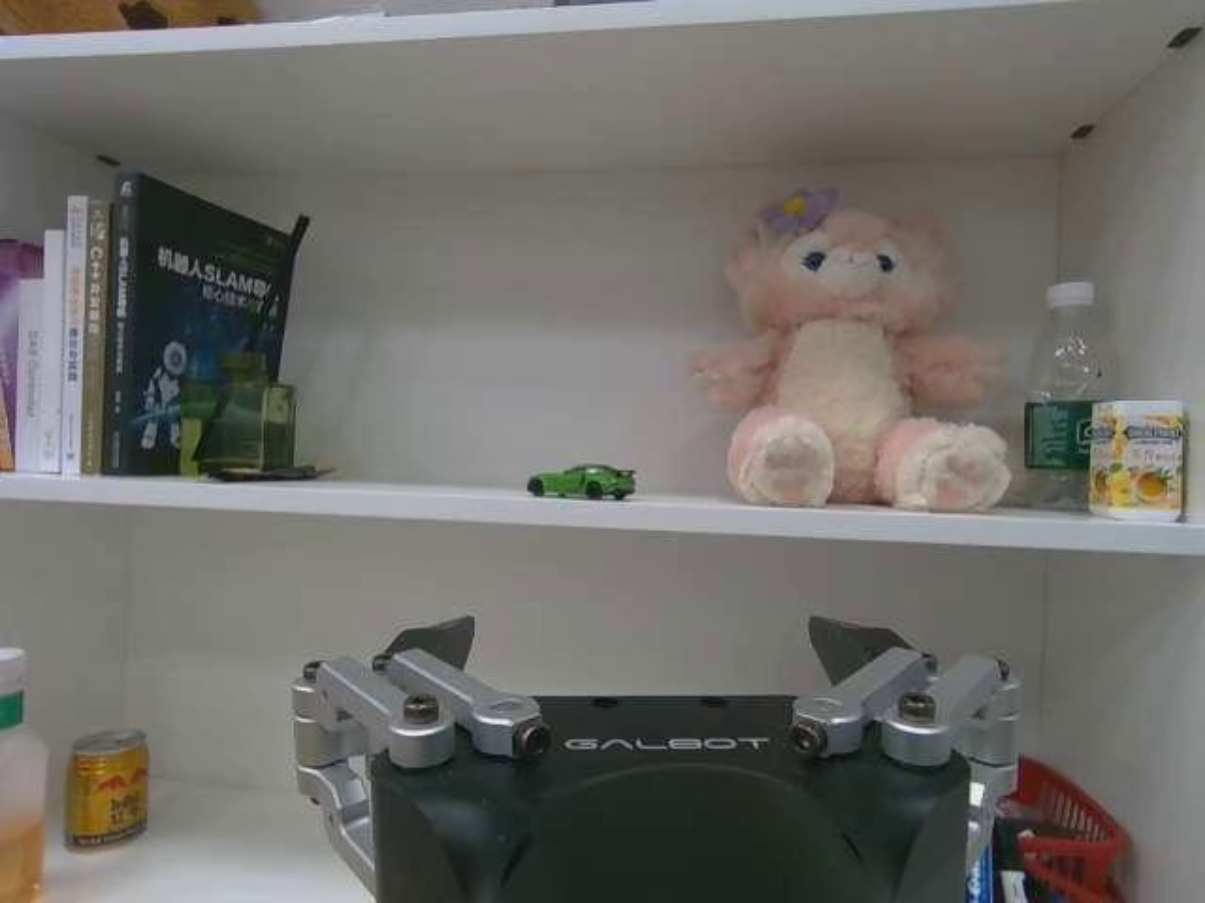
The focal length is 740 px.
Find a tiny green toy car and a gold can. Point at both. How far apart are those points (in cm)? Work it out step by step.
Tiny green toy car: at (580, 482), depth ≈ 51.9 cm
Gold can: at (106, 787), depth ≈ 66.9 cm
Offset in the image plane ≈ 51.8 cm
Depth offset = 66.9 − 51.9 = 15.0 cm
Distance = √(offset in the image plane² + depth offset²) = √(51.8² + 15.0²) = 53.9 cm
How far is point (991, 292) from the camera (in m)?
0.682
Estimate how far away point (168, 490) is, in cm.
55.3
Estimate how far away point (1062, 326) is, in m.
0.574
